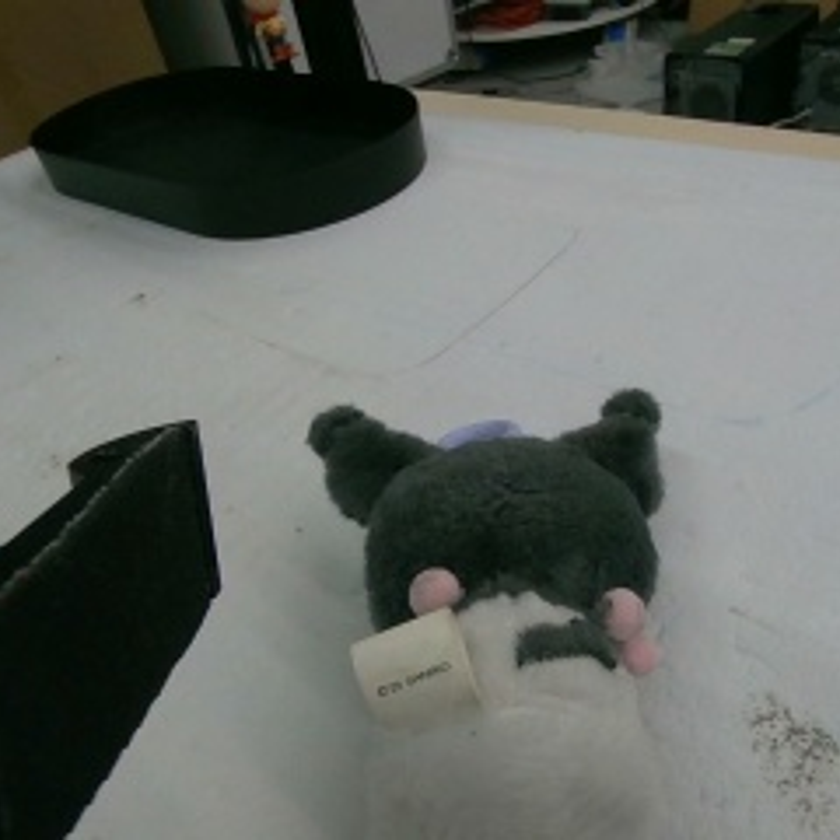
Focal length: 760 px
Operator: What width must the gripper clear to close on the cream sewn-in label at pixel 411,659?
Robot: 18 mm
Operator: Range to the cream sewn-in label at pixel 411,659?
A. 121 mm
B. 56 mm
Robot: A. 121 mm
